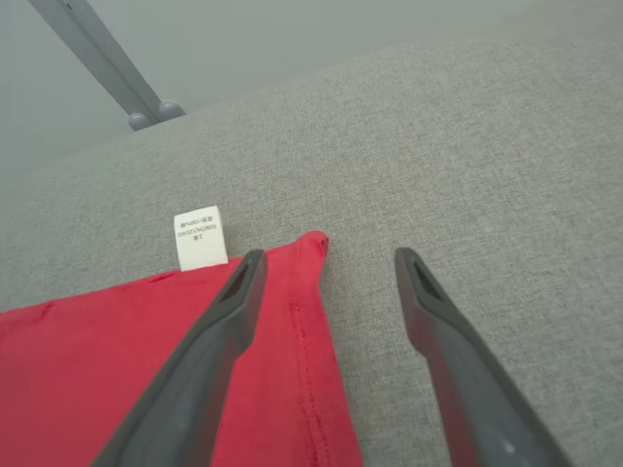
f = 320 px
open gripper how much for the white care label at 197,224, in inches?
about 1.1 in
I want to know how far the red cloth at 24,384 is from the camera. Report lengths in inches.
about 6.7 in
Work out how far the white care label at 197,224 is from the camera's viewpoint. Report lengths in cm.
about 18.1 cm
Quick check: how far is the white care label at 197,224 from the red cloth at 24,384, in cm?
about 12.9 cm
